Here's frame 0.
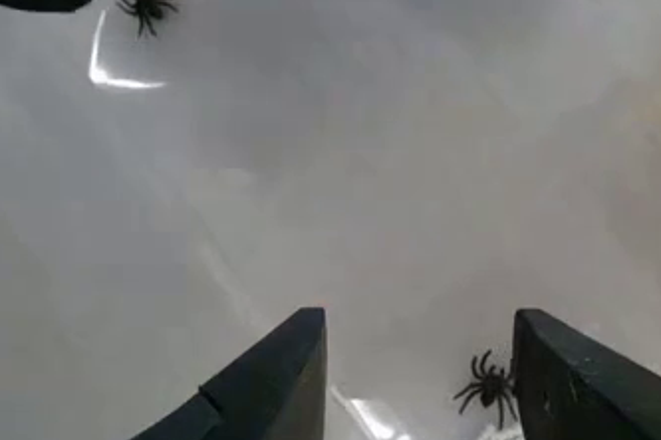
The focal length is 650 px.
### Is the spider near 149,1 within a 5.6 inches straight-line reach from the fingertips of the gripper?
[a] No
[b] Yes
[a]

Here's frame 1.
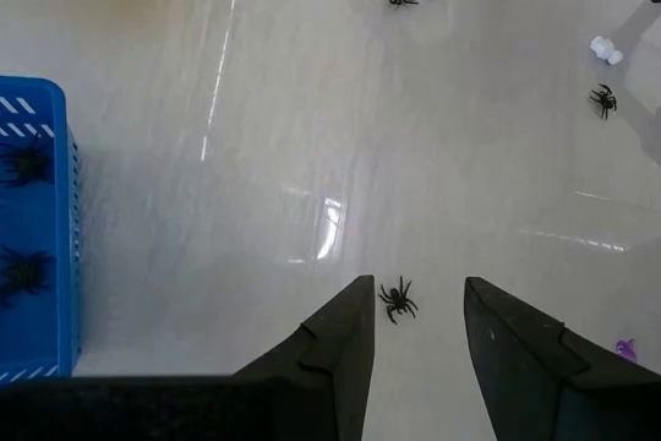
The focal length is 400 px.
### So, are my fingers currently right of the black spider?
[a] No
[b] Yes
[b]

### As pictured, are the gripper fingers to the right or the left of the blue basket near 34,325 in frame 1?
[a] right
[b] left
[a]

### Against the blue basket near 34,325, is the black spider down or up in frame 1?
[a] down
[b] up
[b]

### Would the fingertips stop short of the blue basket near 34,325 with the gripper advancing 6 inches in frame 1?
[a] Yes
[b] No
[b]

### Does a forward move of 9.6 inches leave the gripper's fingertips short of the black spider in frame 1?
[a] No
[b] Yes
[a]

